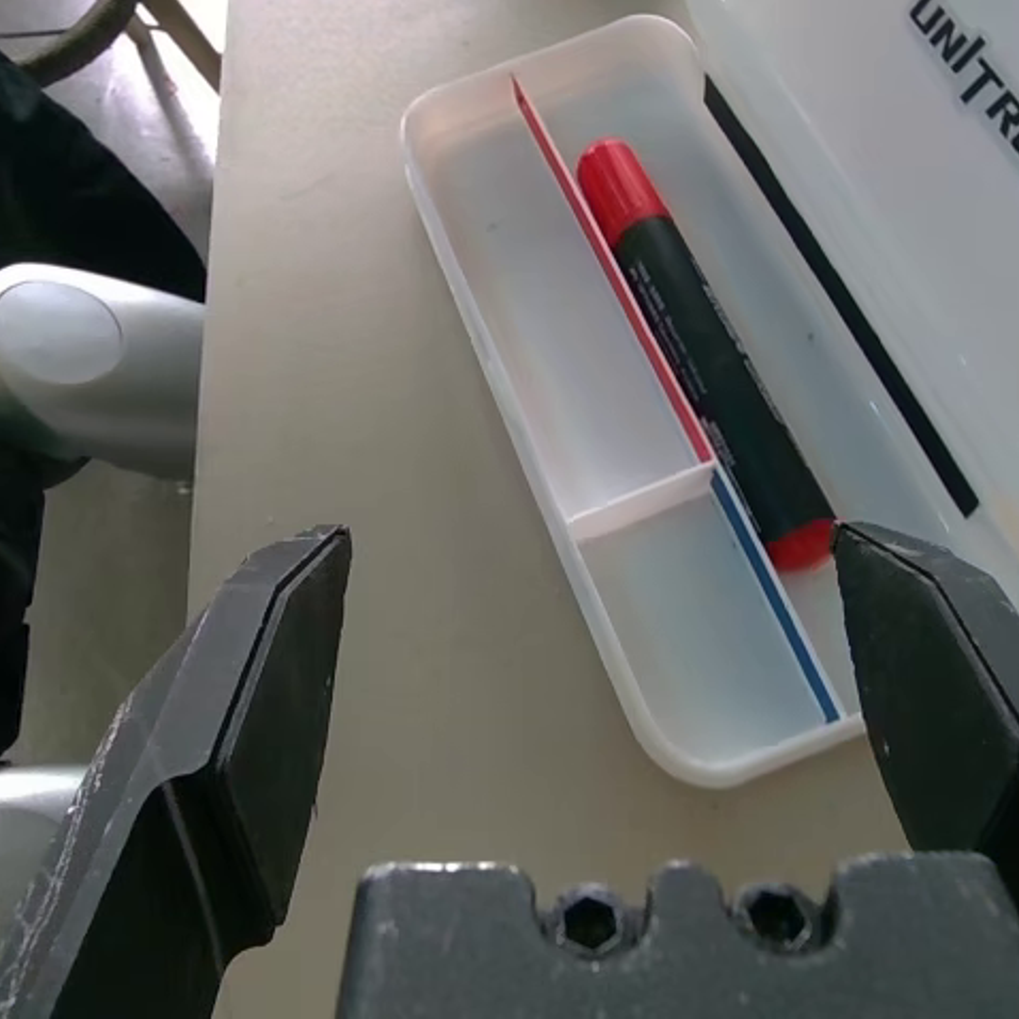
From this photo, how wide is the red-and-black marker? In m, please. Number only. -> 0.016
For a two-finger grasp, how wide is the red cap near (617, 188)? In m, please. Number only. -> 0.016
How long would a straight line from the red cap near (617, 188) to the red-and-black marker near (755, 444) be? In m, please. Number only. -> 0.078
